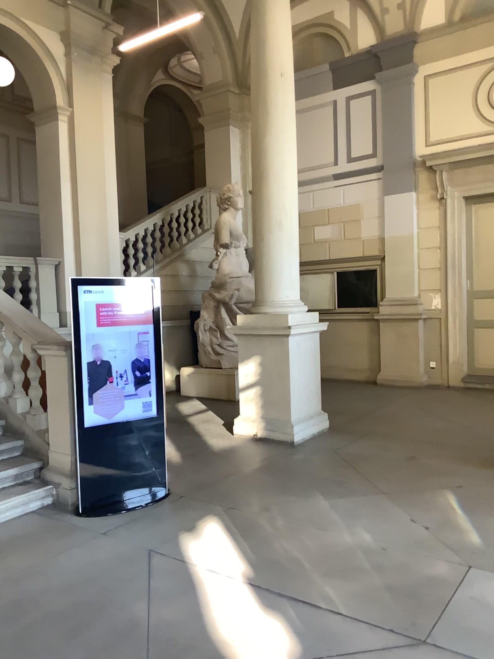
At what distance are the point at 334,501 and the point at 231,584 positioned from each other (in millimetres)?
1394

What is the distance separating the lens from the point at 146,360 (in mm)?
4578

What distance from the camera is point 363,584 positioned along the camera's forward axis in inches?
117

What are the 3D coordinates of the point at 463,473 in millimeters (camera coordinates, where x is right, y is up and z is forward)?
(1868, -1301, 4691)

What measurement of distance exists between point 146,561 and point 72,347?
6.01 feet

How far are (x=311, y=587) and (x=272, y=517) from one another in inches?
38.3

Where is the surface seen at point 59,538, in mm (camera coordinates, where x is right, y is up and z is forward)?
(-1272, -1469, 3715)

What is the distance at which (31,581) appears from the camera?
123 inches

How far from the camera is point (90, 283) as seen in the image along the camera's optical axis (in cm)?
434

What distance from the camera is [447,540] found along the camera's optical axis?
346 cm

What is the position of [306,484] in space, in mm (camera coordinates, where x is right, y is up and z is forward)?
(512, -1374, 4637)

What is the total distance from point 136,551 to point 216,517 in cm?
69

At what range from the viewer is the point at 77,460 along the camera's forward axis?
4238 mm

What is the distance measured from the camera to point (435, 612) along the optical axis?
271 centimetres

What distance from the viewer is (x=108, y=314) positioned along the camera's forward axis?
4.38m

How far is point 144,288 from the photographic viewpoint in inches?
181
